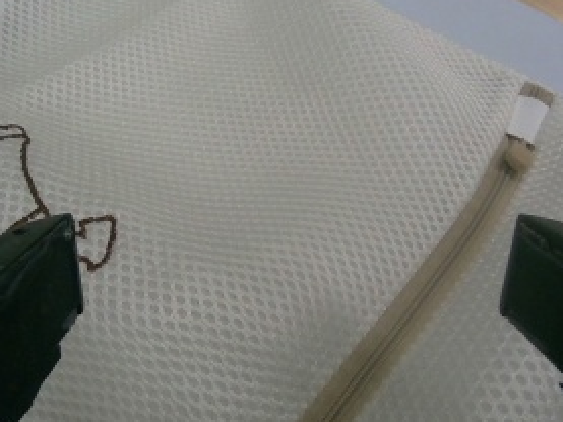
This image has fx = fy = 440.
The depth of the zipper seen at (431, 274) is 15.8 cm.
Looking at the point at (539, 23) and the point at (289, 232), the one further back is the point at (539, 23).
Seen from the camera, of the point at (61, 3) and the point at (561, 341) the further one is the point at (61, 3).
Between the point at (108, 189) and the point at (385, 47), the greater distance from the camera belongs to the point at (385, 47).
The point at (108, 189) and the zipper seen at (431, 274) are 11.9 cm apart.
